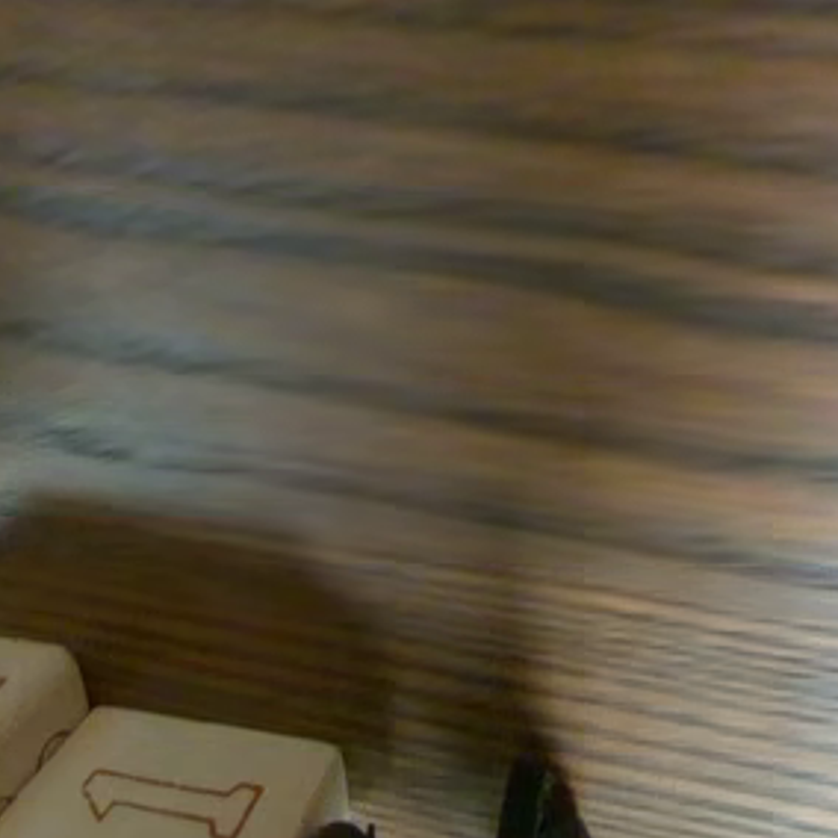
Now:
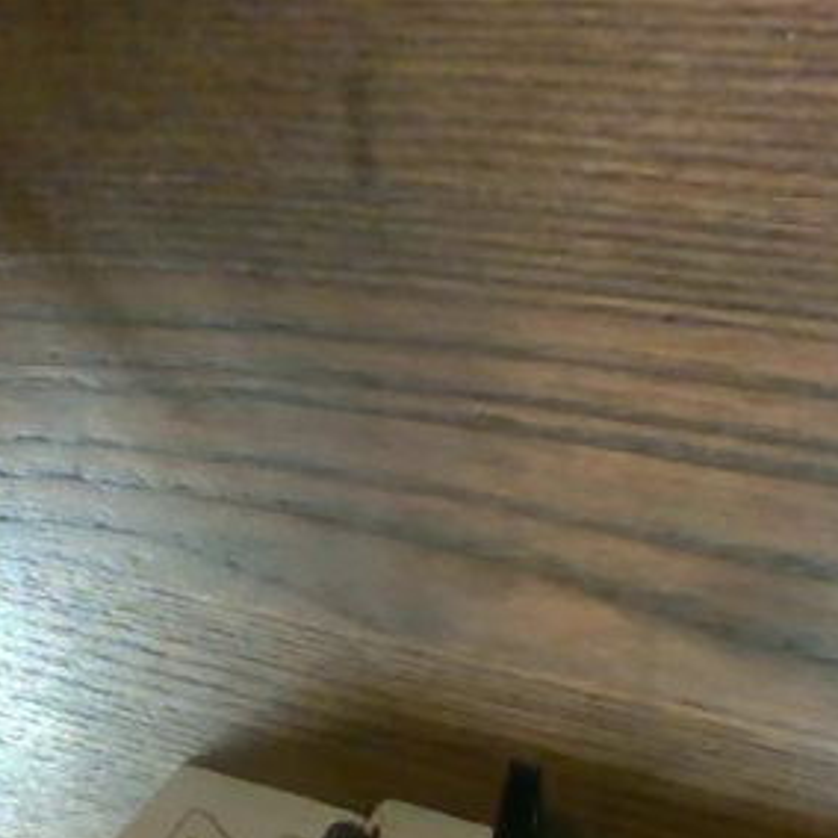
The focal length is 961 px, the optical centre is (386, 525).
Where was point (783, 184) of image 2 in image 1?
out of view
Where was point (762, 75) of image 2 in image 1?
out of view
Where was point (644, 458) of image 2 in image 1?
out of view
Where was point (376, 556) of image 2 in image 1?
out of view
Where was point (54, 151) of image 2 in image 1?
out of view
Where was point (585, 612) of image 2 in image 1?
out of view
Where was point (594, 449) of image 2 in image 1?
out of view
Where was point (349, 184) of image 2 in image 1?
out of view
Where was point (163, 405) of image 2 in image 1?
out of view
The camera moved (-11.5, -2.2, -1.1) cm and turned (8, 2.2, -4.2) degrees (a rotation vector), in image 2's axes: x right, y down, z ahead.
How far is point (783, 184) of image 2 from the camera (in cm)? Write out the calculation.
Match in image 1: out of view, so can't triangulate
Estimated depth ≈ 9.5 cm
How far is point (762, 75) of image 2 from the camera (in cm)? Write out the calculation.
Match in image 1: out of view, so can't triangulate
Estimated depth ≈ 9.3 cm
